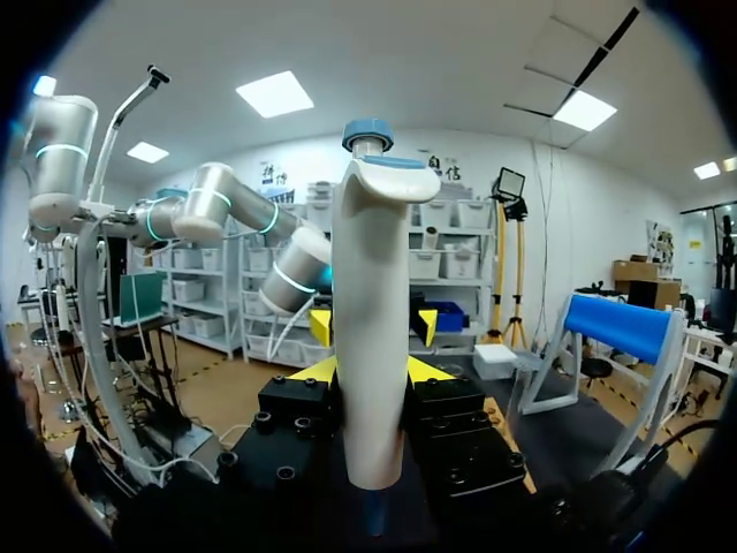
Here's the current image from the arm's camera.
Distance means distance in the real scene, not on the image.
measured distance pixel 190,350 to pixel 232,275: 1.1 meters
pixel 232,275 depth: 2.5 meters
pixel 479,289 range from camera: 2.3 meters
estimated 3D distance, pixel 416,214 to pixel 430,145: 0.9 meters
